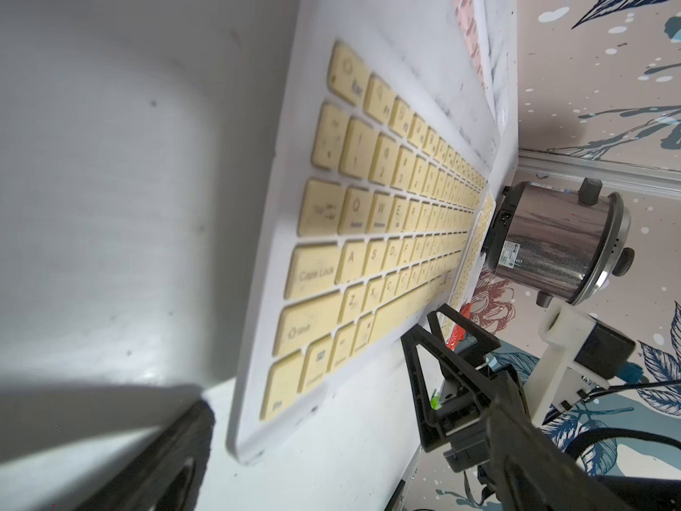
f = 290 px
Seen from my wrist camera, is the yellow keypad @ (348, 75) above or below my line, and how far? Tell me briefly.
Around 3.6 in up, I think.

How far forward, along the gripper's axis, is the yellow keypad @ (348, 75) from the tips of the jaws? Tell me briefly.
Estimated 1.1 in.

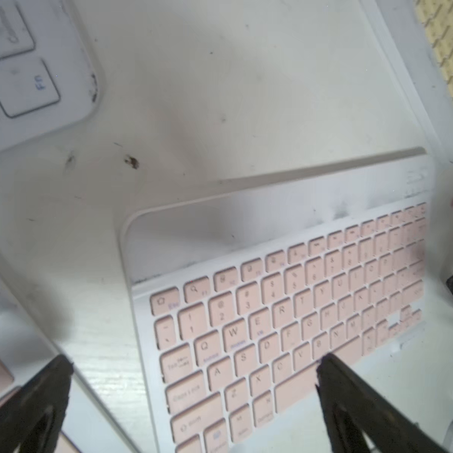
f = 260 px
How far forward, along the gripper's axis, is the pink-keyed keyboard @ (246, 324) from the tips of the jaws? Tell me briefly.
Estimated 1.7 in.

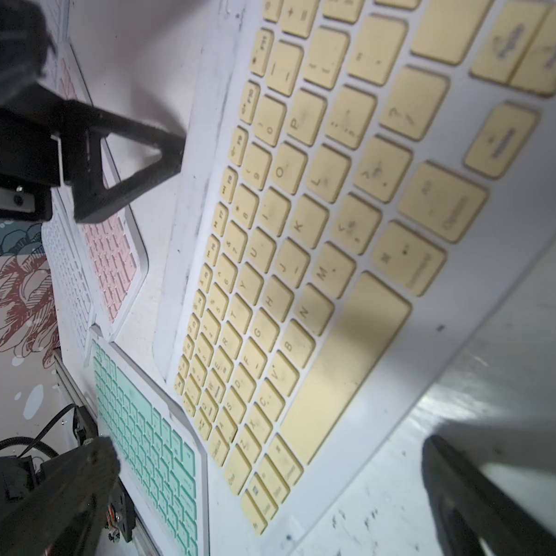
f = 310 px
How far forward, along the gripper's axis, is the yellow keypad @ (508, 126) from the tips of the jaws? Tell me briefly.
Estimated 0.6 in.

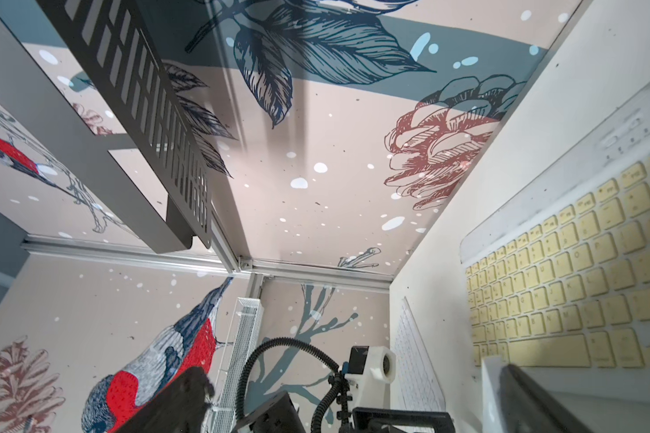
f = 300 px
How far forward, along the gripper's axis, is the yellow keyboard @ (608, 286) from the tips of the jaws? Tell me briefly.
Estimated 3.1 in.

